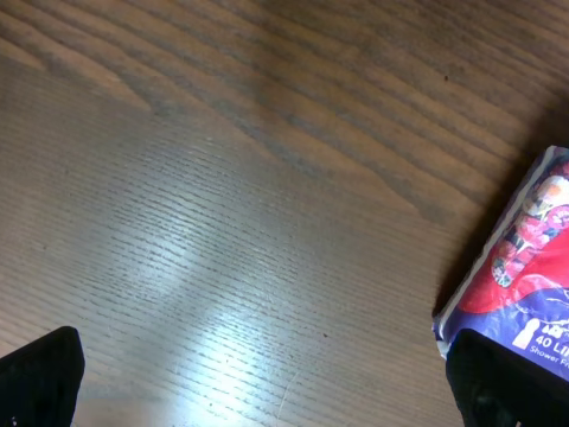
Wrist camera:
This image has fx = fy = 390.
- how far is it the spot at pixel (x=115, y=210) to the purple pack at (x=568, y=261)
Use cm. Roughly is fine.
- Best guess: 23 cm.
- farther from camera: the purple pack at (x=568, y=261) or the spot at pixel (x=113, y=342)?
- The spot at pixel (x=113, y=342) is deeper.
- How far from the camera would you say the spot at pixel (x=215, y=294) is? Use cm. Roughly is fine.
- About 23 cm.
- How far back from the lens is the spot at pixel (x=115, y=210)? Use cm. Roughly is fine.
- It's roughly 22 cm from the lens.
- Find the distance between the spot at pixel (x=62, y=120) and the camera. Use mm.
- Approximately 202 mm.
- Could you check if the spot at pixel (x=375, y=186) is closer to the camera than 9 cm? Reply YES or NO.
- NO.
